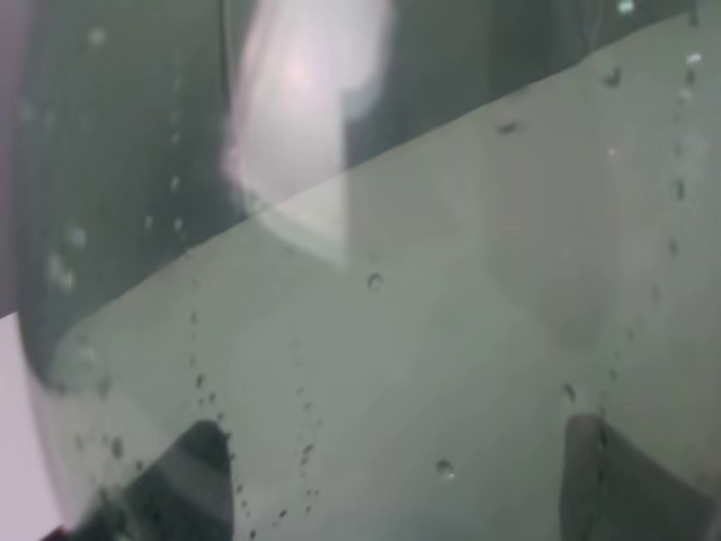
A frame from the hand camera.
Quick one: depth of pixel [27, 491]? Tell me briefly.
It's roughly 220 mm from the lens.
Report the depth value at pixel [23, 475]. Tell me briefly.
224 mm from the camera.
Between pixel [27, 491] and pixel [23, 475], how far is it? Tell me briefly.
It's about 7 mm.
